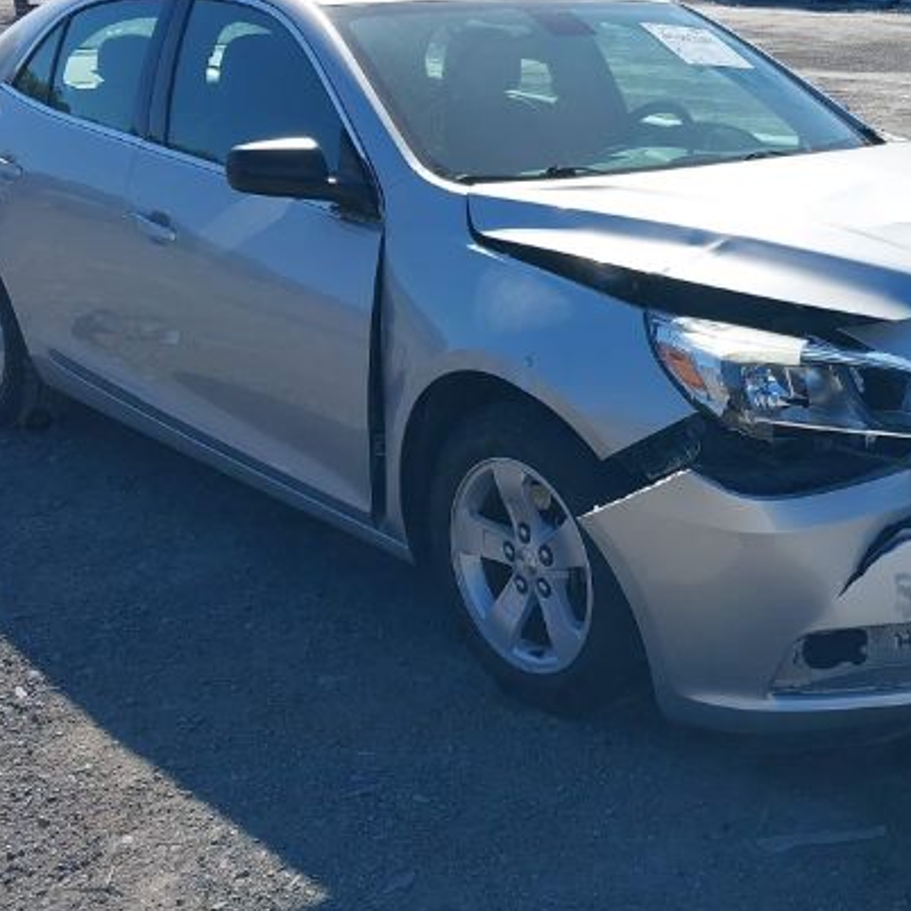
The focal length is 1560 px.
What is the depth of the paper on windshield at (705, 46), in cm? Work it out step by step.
Edges: (643, 22), (753, 67)
Actual span ≈ 38.3 cm
Span in the image = √((753 − 643)² + (67 − 22)²) = 119 px
Depth = focal length × actual span / span in the image = 1560 × 38.3 / 119 = 502.1 cm
